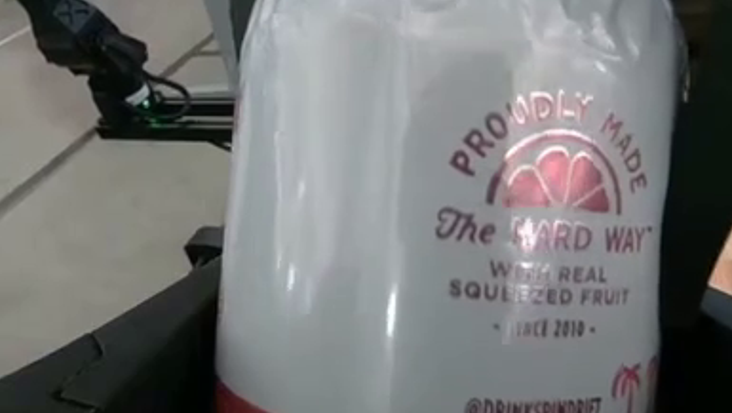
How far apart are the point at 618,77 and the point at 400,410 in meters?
0.044

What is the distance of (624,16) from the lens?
0.070 metres

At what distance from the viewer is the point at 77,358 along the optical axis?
0.228 ft

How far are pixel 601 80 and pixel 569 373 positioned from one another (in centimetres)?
3.3

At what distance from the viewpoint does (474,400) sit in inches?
2.63

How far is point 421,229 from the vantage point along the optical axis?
0.066 meters

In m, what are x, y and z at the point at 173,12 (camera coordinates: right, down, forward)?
(-1.098, -1.112, 3.486)

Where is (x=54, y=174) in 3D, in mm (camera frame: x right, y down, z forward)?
(-1213, -128, 2408)

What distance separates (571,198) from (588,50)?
0.017 meters

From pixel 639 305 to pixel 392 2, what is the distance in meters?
0.046

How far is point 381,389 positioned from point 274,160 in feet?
0.094

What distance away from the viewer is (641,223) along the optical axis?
7.2 centimetres

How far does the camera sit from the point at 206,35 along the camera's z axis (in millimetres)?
3131

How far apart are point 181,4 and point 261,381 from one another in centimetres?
387.7

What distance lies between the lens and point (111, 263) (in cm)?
189.8

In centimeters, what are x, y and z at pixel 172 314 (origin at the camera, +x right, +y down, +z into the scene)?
(-2.6, 1.4, 8.3)

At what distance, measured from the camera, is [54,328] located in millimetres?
1709

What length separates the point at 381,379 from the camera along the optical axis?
0.068 meters
